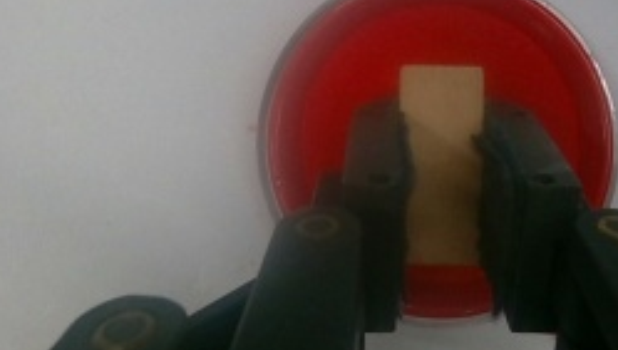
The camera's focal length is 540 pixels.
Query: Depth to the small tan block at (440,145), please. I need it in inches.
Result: 3.5 inches
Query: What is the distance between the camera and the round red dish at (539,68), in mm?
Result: 114 millimeters
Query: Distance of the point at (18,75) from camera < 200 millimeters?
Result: Yes
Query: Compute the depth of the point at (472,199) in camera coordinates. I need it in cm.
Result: 8.8 centimeters
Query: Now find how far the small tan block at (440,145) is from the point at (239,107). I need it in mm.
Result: 60 millimeters
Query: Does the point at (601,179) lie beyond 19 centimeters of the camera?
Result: No
